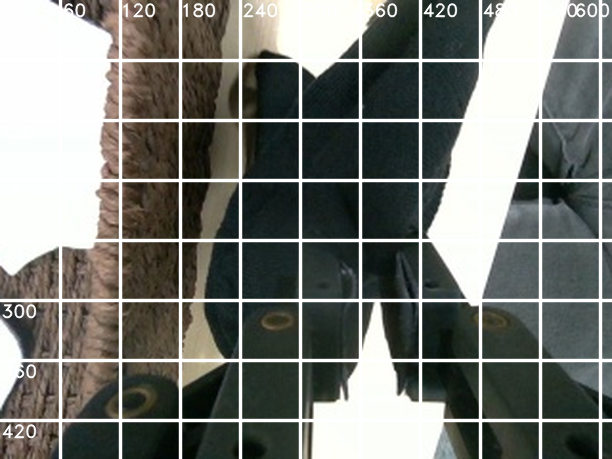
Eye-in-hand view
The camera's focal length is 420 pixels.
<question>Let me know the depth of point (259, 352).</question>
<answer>65 millimeters</answer>
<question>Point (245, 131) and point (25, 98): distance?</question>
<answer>95 millimeters</answer>
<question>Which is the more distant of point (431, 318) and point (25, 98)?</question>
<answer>Point (25, 98)</answer>
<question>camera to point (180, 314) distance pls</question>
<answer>197 millimeters</answer>
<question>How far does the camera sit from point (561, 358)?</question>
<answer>355 millimeters</answer>
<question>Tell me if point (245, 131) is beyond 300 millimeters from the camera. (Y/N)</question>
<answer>N</answer>
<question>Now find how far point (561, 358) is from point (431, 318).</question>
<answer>357 millimeters</answer>
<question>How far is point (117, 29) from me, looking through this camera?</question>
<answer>89 millimeters</answer>
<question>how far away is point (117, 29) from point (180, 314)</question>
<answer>137 millimeters</answer>
